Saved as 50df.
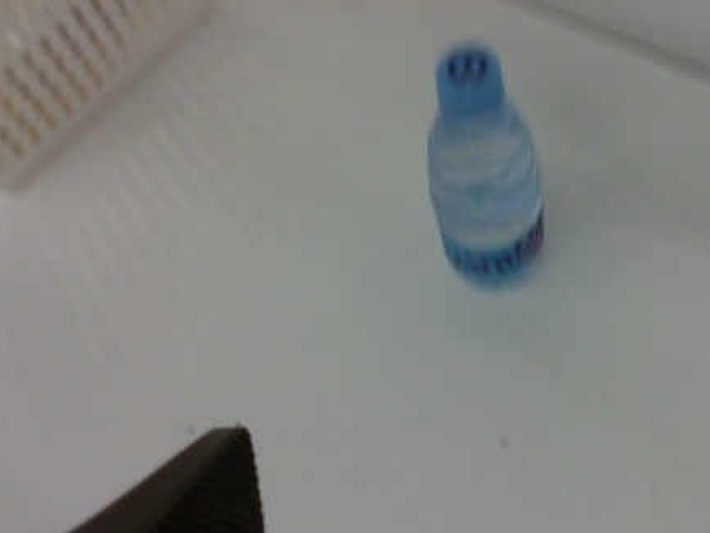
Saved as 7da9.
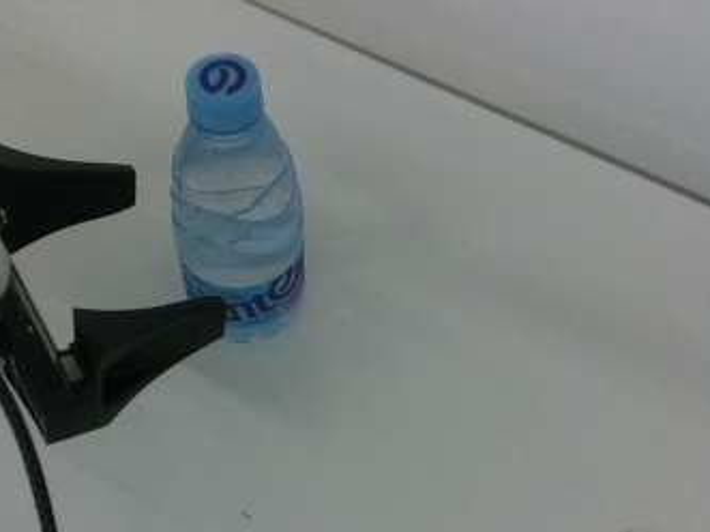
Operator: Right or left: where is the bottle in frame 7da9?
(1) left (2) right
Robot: (1) left
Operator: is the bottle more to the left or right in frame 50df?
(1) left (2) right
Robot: (2) right
